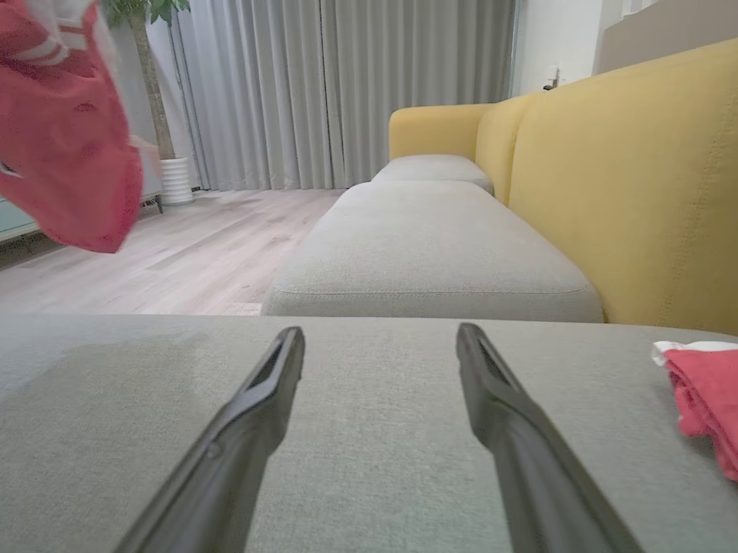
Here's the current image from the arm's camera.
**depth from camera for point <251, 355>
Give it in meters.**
0.346 meters

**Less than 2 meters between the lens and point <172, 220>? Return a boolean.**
false

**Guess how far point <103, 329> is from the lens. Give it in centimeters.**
42.6 centimeters

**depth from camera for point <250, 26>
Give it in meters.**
3.477 meters

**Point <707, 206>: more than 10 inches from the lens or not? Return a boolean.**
true

